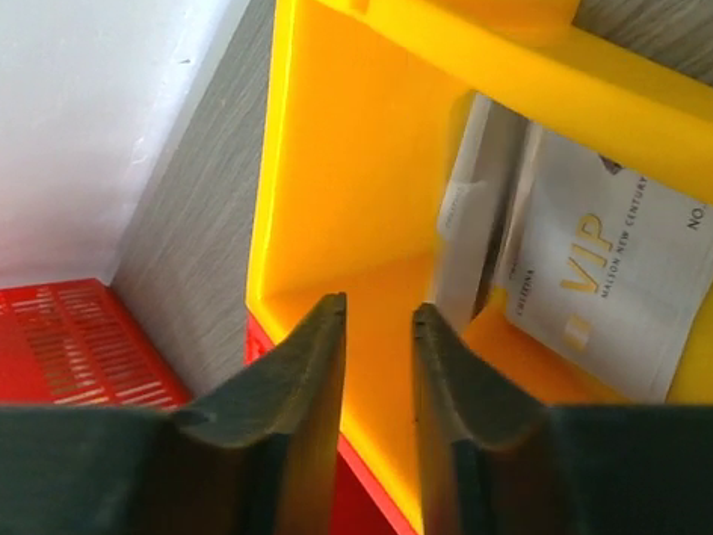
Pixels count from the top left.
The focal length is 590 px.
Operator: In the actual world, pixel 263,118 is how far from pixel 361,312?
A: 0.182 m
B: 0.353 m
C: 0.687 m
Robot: A
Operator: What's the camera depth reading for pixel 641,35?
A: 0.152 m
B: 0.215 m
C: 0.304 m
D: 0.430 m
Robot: A
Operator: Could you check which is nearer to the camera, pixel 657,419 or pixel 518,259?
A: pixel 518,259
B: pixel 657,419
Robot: B
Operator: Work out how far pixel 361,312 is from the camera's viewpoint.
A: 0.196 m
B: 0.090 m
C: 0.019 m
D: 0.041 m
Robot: A
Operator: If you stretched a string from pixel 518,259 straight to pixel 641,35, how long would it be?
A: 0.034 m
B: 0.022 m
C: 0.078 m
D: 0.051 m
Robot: C
